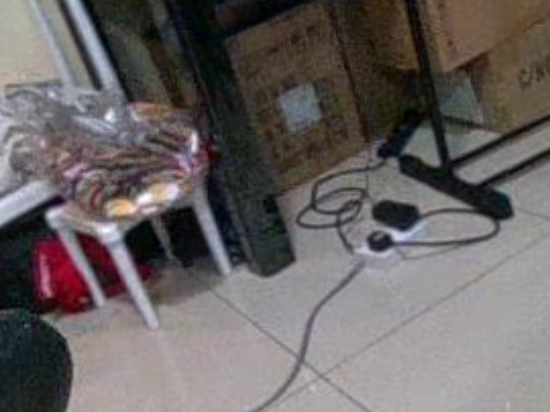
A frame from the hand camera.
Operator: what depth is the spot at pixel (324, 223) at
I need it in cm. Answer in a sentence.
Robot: The range from the camera to the spot at pixel (324, 223) is 182.2 cm.
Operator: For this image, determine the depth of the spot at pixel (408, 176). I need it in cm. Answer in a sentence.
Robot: The distance between the lens and the spot at pixel (408, 176) is 188.4 cm.
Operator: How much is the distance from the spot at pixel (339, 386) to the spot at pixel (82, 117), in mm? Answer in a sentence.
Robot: The Euclidean distance from the spot at pixel (339, 386) to the spot at pixel (82, 117) measures 637 mm.
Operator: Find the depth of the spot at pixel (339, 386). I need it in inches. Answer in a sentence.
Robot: The estimated depth of the spot at pixel (339, 386) from the camera is 52.6 in.
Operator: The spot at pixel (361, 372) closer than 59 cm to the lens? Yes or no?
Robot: No.
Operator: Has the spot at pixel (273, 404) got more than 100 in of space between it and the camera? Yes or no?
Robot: No.
